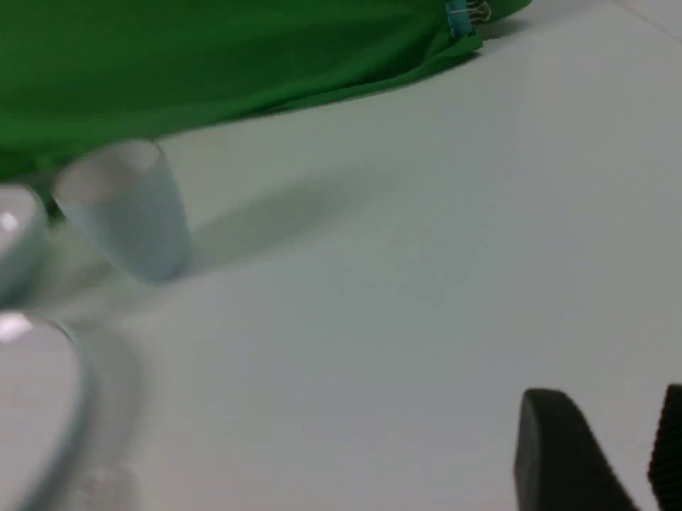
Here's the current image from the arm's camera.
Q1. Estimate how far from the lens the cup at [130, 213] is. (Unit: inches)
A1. The cup at [130, 213] sits about 16 inches away.

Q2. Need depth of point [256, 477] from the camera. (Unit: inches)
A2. I'd estimate 13 inches.

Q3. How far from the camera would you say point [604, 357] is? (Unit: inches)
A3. I'd estimate 11 inches.

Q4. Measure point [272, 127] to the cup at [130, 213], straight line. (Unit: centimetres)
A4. Roughly 29 centimetres.

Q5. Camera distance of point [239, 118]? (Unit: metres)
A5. I'd say 0.68 metres.

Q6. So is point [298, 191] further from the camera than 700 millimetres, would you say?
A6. no

